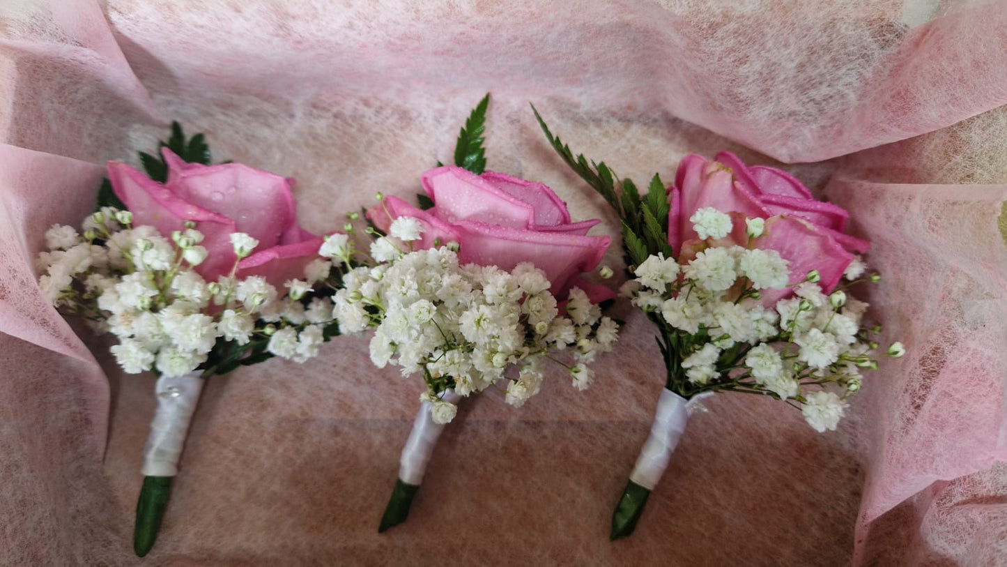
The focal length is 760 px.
Input: Along whichever side is longest, how long is the pink rose seen at (502, 224)? (in cm)
Output: 5.7
Input: What's the actual width across the white satin ribbon wrap seen at (170, 423)? (in cm)
Output: 1.0
Input: The baby's breath cluster seen at (179, 298) length? (in cm)
Output: 7.8
Input: length the white satin ribbon wrap seen at (170, 423) please
(in cm)
Output: 3.1
Input: What distance separates the pink rose petal seen at (532, 251) from the pink rose seen at (502, 224)? (in cm)
Output: 1.2
Input: Depth of the white satin ribbon wrap seen at (170, 423) from the viewer? (in cm)
Output: 22.0
